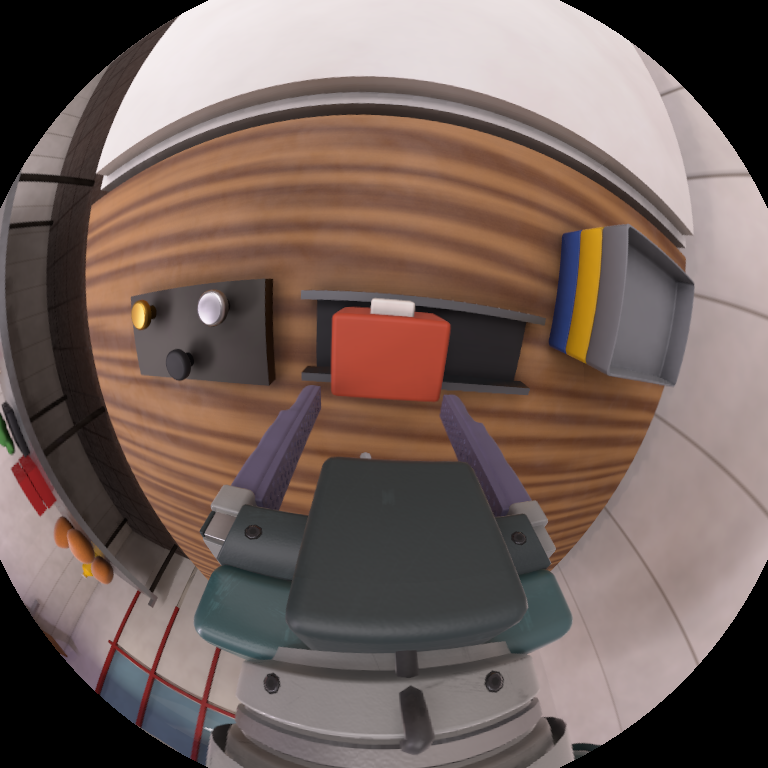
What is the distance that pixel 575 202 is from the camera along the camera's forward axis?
0.617 ft

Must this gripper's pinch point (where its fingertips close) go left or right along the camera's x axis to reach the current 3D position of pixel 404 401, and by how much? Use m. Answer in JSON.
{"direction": "right", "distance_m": 0.024}

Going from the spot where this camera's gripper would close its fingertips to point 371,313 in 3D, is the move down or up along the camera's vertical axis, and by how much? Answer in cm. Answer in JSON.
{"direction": "up", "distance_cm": 6.0}

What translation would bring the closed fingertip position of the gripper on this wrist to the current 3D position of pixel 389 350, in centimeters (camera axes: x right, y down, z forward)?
(0.5, -3.4, 0.0)

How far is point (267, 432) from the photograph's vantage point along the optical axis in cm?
10.6

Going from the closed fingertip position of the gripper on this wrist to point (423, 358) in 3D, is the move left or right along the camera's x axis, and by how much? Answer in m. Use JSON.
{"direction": "right", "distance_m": 0.028}

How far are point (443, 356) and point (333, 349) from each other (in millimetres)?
75

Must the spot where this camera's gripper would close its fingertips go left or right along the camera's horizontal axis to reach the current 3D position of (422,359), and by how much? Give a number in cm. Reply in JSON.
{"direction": "right", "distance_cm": 2.8}

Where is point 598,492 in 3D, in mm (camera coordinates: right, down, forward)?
(460, 233, 372)

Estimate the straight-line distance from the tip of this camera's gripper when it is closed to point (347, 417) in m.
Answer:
0.13

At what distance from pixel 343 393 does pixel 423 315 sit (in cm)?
8.3

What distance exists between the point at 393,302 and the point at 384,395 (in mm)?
65

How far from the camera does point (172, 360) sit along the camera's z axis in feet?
0.69

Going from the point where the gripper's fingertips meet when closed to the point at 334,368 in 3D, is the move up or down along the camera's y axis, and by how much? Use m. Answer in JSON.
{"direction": "up", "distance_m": 0.022}

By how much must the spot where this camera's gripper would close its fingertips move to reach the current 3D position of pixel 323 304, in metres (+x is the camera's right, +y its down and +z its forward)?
(-0.057, -0.089, 0.066)

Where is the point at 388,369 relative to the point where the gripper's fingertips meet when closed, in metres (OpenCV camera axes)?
(0.005, -0.022, 0.005)

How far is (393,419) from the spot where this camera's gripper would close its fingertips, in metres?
0.12

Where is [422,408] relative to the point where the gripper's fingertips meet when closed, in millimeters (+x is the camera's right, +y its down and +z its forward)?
(45, 16, 116)

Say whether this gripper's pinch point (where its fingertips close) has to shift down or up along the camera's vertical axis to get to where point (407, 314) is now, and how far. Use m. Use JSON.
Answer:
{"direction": "up", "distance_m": 0.059}

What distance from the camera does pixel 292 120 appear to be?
156 millimetres
